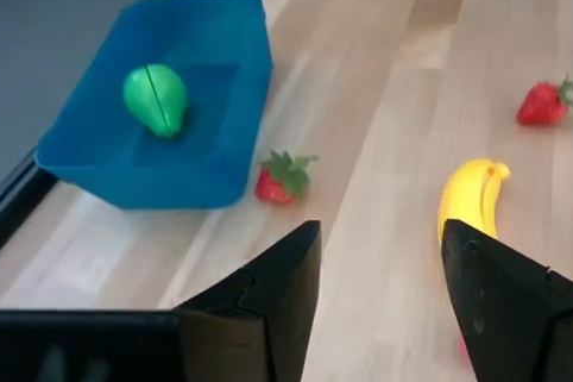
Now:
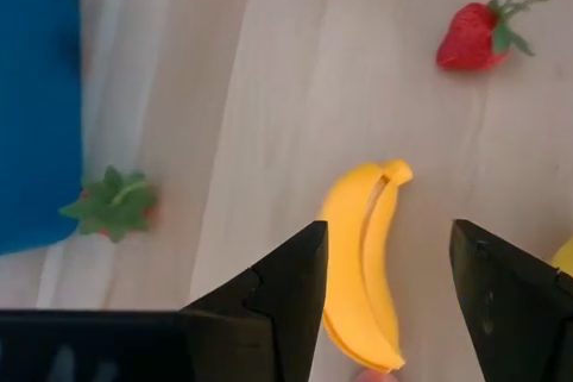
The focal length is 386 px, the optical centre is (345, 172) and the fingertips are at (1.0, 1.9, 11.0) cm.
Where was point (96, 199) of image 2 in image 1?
[276, 167]
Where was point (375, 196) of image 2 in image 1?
[486, 179]
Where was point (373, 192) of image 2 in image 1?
[484, 176]
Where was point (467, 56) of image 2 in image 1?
[540, 111]
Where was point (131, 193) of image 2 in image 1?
[298, 169]
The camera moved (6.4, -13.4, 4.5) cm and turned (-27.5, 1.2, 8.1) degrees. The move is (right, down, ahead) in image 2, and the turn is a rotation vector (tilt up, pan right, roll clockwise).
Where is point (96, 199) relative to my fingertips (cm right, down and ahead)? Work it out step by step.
Match in image 1: (276, 167)
Lens distortion: small
Without the rotation = (276, 167) rotated by (27.5, -1.2, -8.1) degrees = (244, -22)
Parallax in y = -22 - 199 = -221 px
Pixels from centre = -22 - 172 = -194 px
Depth = (focal length * move down - pixels from centre * move ahead) / parallax = (386 * (-13.4) - (-194) * 4.5) / (-221) = (-5172.4 - (-873)) / (-221) = -4299.4 / (-221) = 19.5 cm
Right of the camera = (x - centre x) * depth / focal length = (96 - 345) * 19.5 / 386 = -12.6 cm
Down from the camera = (y - centre y) * depth / focal length = (199 - 172) * 19.5 / 386 = 1.4 cm
Offset = (right, down, depth) - fingertips = (-12.6, 1.4, 19.5) - (1.0, 1.9, 11.0) = (-13.6, -0.5, 8.5) cm
Between the fingers? no
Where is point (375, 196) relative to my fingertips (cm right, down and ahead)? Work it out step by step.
Match in image 1: (486, 179)
Lens distortion: small
Without the rotation = (486, 179) rotated by (27.5, -1.2, -8.1) degrees = (480, -42)
Parallax in y = -42 - 196 = -238 px
Pixels from centre = -42 - 172 = -214 px
Depth = (focal length * move down - pixels from centre * move ahead) / parallax = (386 * (-13.4) - (-214) * 4.5) / (-238) = (-5172.4 - (-963)) / (-238) = -4209.4 / (-238) = 17.7 cm
Right of the camera = (x - centre x) * depth / focal length = (375 - 345) * 17.7 / 386 = 1.4 cm
Down from the camera = (y - centre y) * depth / focal length = (196 - 172) * 17.7 / 386 = 1.1 cm
Offset = (right, down, depth) - fingertips = (1.4, 1.1, 17.7) - (1.0, 1.9, 11.0) = (0.4, -0.8, 6.7) cm
Between the fingers? no
